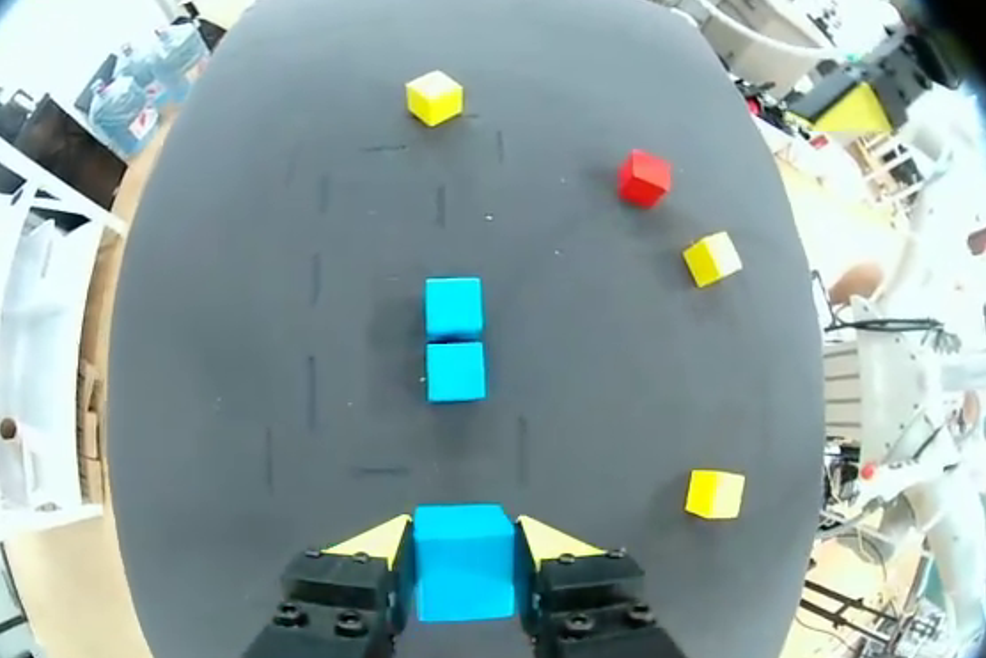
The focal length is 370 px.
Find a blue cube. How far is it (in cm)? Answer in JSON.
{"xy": [453, 300], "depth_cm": 20.2}
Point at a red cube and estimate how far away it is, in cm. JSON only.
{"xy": [646, 176], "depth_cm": 21.6}
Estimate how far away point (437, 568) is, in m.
0.100
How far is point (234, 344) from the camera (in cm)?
22.3
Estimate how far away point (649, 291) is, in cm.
24.0
